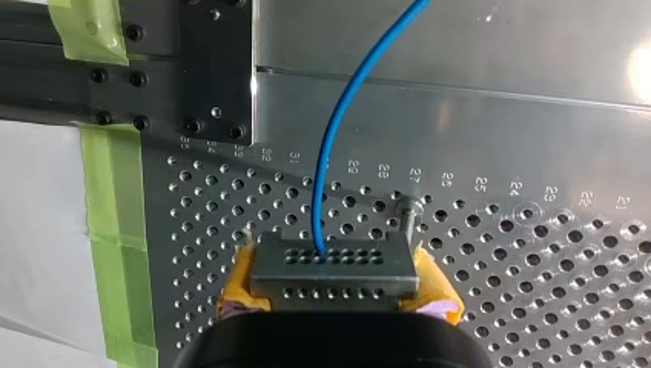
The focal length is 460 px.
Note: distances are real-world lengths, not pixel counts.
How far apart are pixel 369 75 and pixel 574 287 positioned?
18.6cm

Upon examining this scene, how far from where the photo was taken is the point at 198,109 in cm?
30.7

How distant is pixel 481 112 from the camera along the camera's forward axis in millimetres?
271

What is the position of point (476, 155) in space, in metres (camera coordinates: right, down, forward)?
(0.090, -0.025, 0.280)

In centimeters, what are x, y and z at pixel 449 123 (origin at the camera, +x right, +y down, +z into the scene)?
(7.3, -4.4, 27.7)

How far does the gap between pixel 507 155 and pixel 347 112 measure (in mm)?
99

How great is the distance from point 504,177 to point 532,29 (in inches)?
3.30

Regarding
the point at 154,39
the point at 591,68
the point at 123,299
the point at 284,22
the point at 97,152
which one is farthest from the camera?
the point at 123,299

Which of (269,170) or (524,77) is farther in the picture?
(269,170)

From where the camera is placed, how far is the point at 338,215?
1.032ft

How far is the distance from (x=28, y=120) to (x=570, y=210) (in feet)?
1.254

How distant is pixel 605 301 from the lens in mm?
293

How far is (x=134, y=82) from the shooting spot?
12.39 inches

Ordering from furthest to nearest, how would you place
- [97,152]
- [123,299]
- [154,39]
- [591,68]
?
[123,299], [97,152], [154,39], [591,68]

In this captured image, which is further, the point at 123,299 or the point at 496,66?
the point at 123,299

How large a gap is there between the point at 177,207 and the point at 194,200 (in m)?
0.016

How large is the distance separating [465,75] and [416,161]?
0.058 meters

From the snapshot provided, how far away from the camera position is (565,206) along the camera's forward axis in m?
0.278

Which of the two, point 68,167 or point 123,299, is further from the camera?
point 123,299

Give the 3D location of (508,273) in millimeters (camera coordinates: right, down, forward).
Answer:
(118, 50, 301)

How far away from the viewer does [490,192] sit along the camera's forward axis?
0.286 meters

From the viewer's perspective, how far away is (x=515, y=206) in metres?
0.285

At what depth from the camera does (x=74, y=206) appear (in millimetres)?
365
